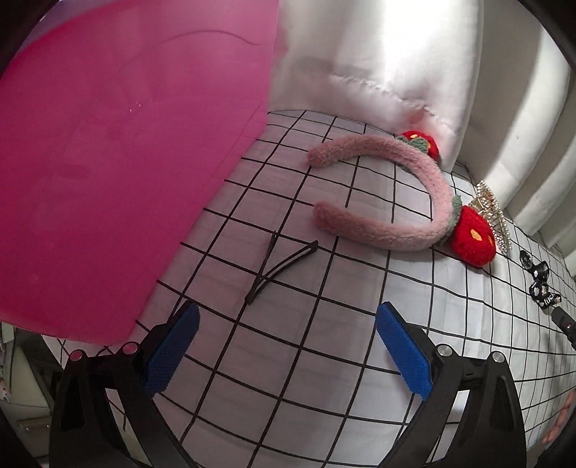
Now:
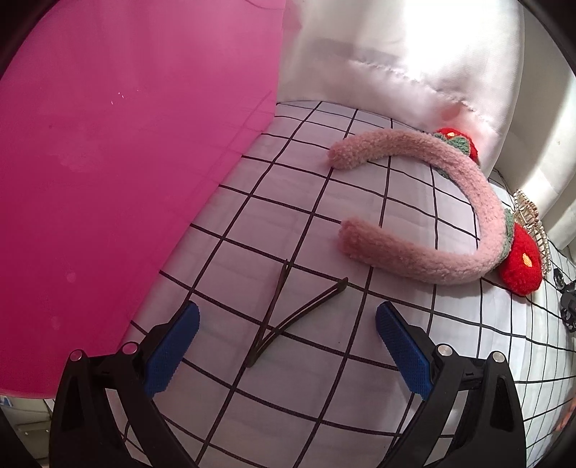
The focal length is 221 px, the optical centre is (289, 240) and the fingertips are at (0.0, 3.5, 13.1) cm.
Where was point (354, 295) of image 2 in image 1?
[324, 255]
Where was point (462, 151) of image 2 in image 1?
[421, 149]
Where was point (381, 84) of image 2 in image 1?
[356, 94]
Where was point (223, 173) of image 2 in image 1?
[227, 171]
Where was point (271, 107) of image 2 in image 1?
[263, 117]
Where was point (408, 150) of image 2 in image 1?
[374, 151]
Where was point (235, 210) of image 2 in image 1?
[237, 198]
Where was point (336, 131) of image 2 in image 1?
[316, 137]
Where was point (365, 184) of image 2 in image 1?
[336, 178]
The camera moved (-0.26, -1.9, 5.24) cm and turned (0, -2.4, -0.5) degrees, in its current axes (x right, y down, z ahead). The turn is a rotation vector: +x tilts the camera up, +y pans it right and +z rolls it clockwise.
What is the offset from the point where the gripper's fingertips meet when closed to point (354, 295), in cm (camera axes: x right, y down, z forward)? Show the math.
Same point in image 1: (324, 255)
Lens distortion: too large to triangulate
Estimated depth ≈ 11.9 cm
Right of the camera ≈ 3.7 cm
Down from the camera ≈ 3.1 cm
Offset = (right, down, depth) − fingertips = (3.7, 3.1, 11.9) − (0.0, 3.5, 13.1) = (3.7, -0.4, -1.2) cm
Would the fingertips close on that exact spot? maybe
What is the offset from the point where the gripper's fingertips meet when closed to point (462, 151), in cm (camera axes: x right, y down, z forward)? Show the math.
Same point in image 1: (421, 149)
Lens distortion: too large to triangulate
Estimated depth ≈ 15.0 cm
Right of the camera ≈ 16.7 cm
Down from the camera ≈ -8.6 cm
Offset = (right, down, depth) − fingertips = (16.7, -8.6, 15.0) − (0.0, 3.5, 13.1) = (16.7, -12.1, 1.9) cm
Would the fingertips close on that exact spot? no
